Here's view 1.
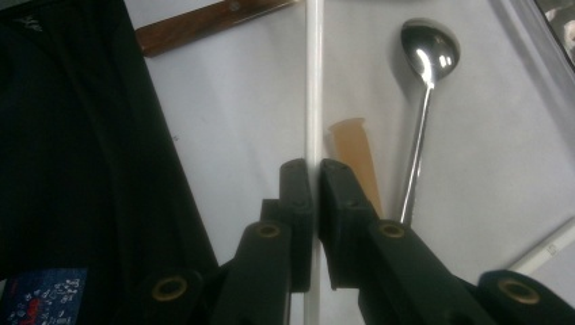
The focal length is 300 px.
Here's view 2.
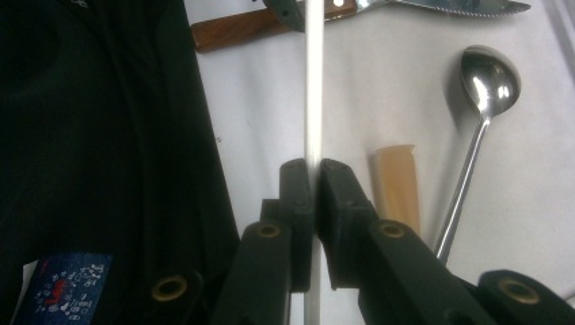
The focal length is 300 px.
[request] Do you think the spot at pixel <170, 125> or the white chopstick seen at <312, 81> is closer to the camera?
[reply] The white chopstick seen at <312, 81>.
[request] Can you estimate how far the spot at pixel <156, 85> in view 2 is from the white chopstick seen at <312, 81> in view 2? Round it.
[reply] 19 centimeters.
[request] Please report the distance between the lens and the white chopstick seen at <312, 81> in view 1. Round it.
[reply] 9 centimeters.
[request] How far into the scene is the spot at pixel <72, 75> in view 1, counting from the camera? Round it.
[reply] 22 centimeters.
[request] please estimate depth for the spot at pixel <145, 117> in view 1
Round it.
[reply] 24 centimeters.
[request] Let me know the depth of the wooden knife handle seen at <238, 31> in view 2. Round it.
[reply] 17 centimeters.
